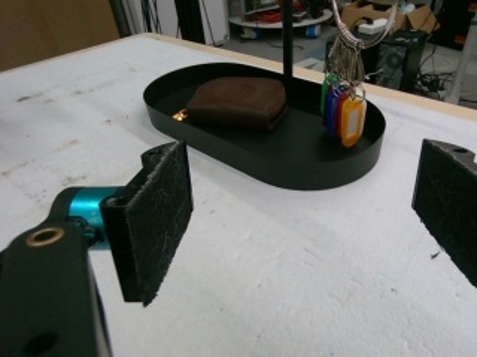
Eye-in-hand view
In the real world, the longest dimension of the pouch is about 11.3 cm.
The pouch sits 36.1 cm from the camera.
